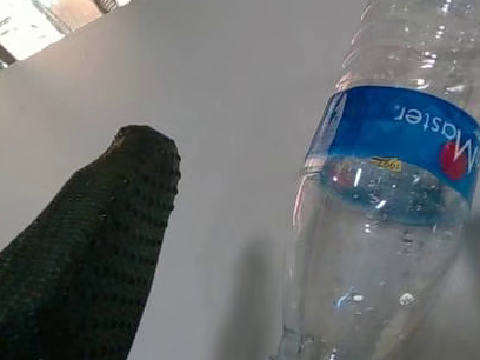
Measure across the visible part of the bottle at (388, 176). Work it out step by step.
Actual size ≈ 4.7 cm
Endpoints: (306, 156), (471, 196)
Size in pixels = √((471 - 306)² + (196 - 156)²) = 170 px
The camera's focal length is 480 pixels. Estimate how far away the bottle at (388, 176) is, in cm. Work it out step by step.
Distance = focal length · actual size / size in pixels = 480 · 4.7 / 170 = 13.3 cm
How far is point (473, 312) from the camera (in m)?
0.126
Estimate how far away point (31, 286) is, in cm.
5.7
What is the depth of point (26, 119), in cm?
37.3
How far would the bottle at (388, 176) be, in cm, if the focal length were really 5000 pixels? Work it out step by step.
Distance = focal length · actual size / size in pixels = 5000 · 4.7 / 170 = 138.2 cm
